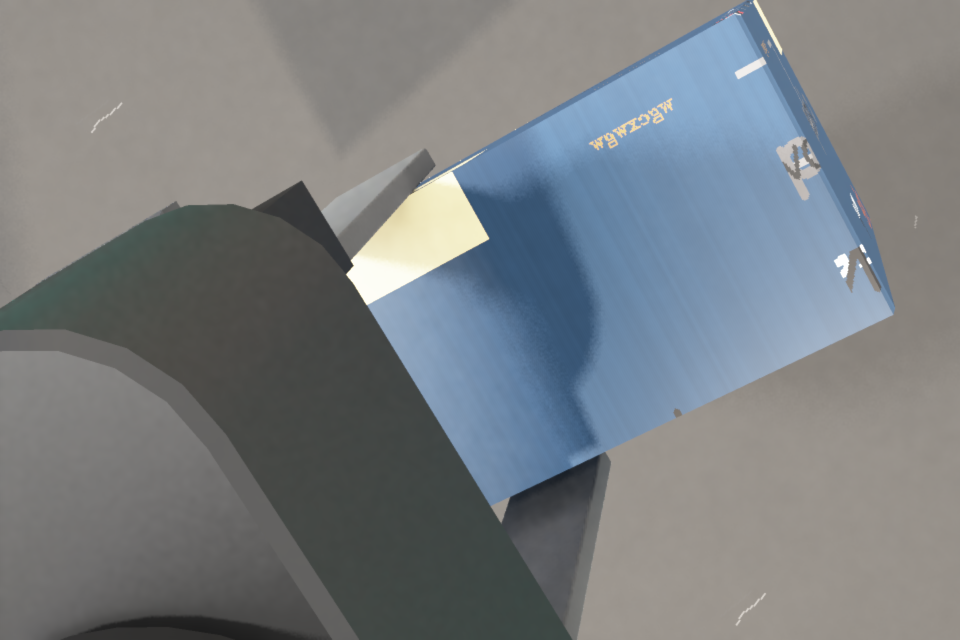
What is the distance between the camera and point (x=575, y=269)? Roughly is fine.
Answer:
About 27 centimeters.
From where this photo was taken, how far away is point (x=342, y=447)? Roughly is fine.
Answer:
About 15 centimeters.
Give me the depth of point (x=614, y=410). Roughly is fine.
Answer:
About 27 centimeters.
